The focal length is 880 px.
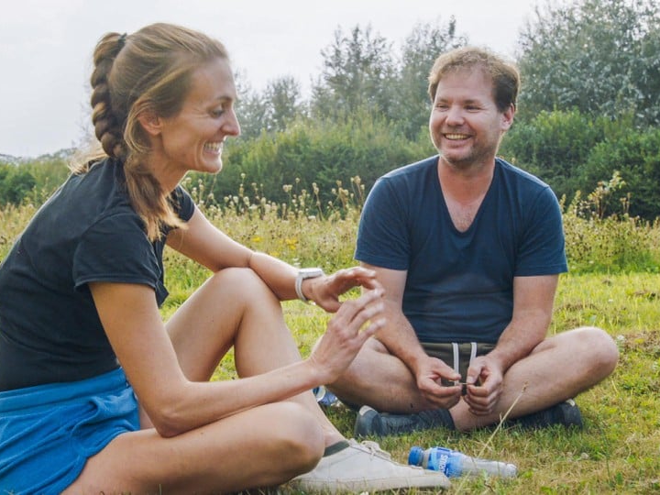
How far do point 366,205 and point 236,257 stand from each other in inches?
38.0

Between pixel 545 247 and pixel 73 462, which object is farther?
pixel 545 247

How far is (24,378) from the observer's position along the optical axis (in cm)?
273

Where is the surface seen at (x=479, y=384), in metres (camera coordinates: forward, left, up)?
(3.94, -0.67, -0.61)

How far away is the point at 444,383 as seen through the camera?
4042mm

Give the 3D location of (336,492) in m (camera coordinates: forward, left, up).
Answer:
(2.98, -0.02, -0.83)

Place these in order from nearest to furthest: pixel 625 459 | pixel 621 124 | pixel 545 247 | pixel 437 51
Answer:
pixel 625 459, pixel 545 247, pixel 621 124, pixel 437 51

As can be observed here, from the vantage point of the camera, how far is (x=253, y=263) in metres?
3.47

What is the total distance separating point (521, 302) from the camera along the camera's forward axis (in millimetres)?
4089

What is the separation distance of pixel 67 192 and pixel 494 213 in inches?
85.2

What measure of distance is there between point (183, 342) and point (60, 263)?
76cm

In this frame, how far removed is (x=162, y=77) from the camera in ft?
8.67

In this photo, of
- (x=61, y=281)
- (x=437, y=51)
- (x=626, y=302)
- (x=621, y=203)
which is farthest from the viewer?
(x=437, y=51)

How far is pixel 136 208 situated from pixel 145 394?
55 centimetres

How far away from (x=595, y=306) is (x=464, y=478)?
4248 mm

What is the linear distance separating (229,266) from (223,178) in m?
15.4

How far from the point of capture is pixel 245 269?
3.30 m

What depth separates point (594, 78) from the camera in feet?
80.8

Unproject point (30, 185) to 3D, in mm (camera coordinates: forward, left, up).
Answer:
(20882, 7096, 1467)

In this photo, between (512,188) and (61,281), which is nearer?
(61,281)

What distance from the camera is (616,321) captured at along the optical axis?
21.2ft

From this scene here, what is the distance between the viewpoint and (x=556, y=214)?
4.17 metres

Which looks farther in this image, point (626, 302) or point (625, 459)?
point (626, 302)
